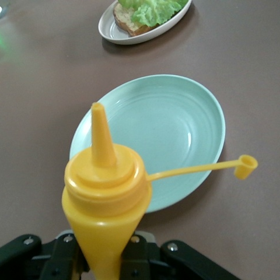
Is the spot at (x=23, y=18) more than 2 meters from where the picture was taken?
no
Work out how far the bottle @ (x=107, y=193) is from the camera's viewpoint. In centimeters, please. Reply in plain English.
The camera sees the bottle @ (x=107, y=193) at a depth of 9.7 centimeters.
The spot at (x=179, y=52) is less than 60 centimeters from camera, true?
yes
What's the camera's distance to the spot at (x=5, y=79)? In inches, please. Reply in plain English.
Looking through the camera, the spot at (x=5, y=79) is about 21.9 inches away.
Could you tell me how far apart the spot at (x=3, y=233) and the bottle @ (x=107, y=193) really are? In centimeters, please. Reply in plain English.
Between the spot at (x=3, y=233) and the bottle @ (x=107, y=193), the distance is 28.7 centimeters.
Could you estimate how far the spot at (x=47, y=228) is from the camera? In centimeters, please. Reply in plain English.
Looking through the camera, the spot at (x=47, y=228) is about 28.1 centimeters away.
